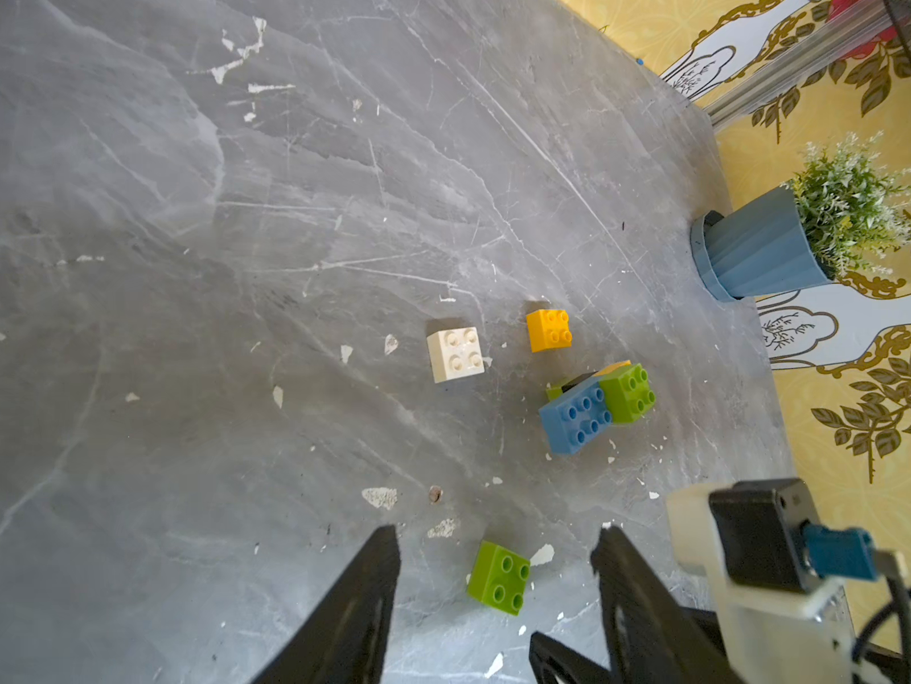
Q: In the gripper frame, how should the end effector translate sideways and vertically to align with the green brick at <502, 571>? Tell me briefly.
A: It's 7 mm right and 151 mm down.
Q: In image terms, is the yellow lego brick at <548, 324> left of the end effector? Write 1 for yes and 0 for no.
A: 0
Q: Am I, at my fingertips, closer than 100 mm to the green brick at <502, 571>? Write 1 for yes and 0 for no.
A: 0
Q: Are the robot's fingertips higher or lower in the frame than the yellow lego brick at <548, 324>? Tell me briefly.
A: In the frame, the robot's fingertips appear lower than the yellow lego brick at <548, 324>.
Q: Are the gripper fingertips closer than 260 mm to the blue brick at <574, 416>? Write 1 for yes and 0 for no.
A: 1
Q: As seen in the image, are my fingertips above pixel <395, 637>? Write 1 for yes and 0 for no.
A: 1.
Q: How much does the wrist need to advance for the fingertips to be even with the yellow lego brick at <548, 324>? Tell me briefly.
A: The yellow lego brick at <548, 324>: 228 mm.
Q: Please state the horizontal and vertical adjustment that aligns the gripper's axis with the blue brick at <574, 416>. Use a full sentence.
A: It's 56 mm right and 74 mm down in the gripper's frame.
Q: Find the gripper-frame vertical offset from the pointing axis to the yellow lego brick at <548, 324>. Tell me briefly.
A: Move 50 mm down.
